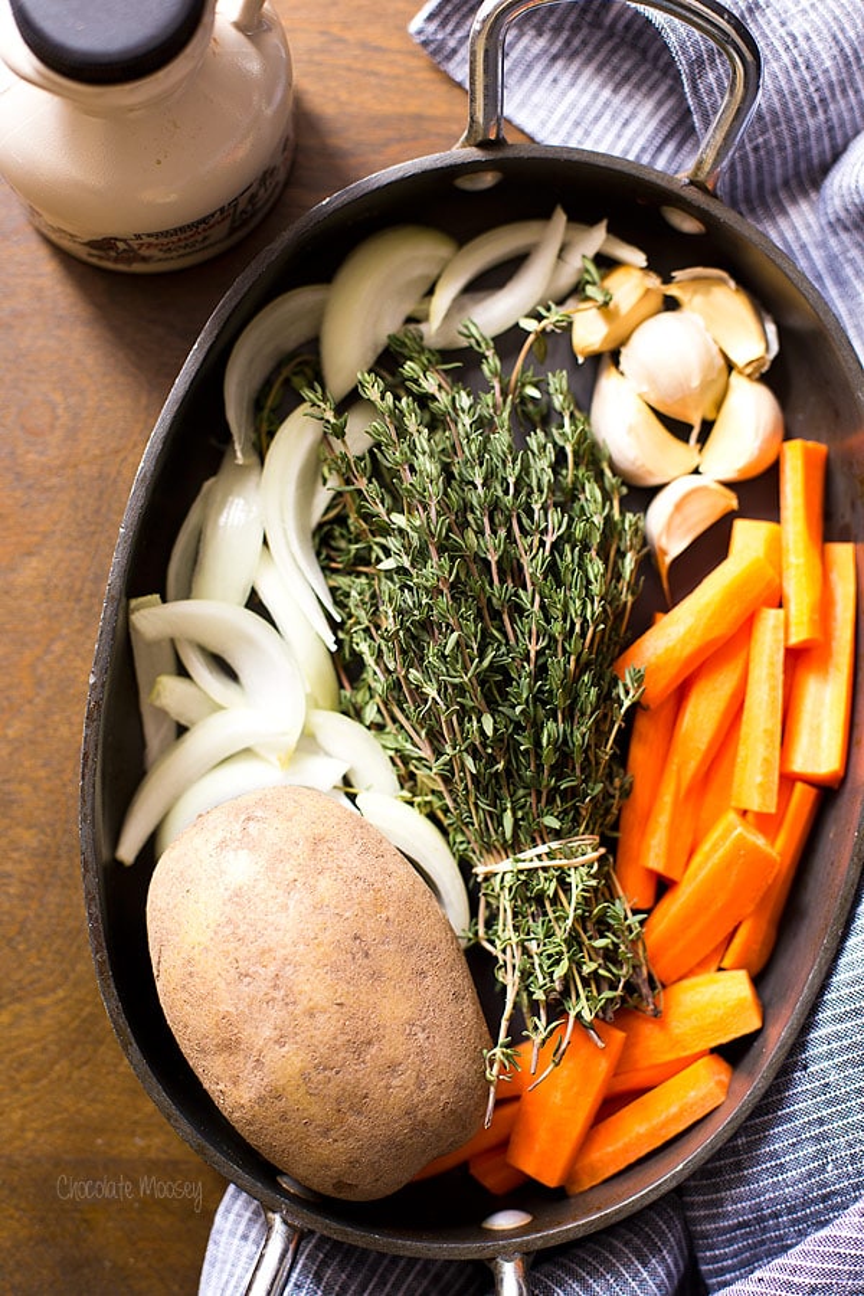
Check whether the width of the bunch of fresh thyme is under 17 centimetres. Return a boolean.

True

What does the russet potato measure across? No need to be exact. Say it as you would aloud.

Seven centimetres.

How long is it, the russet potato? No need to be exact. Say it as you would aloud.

Eleven centimetres.

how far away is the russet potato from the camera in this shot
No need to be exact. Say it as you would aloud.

Forty-three centimetres.

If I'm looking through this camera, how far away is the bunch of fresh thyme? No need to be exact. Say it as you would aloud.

Forty-six centimetres.

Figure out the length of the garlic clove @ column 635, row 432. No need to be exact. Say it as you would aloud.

Four centimetres.

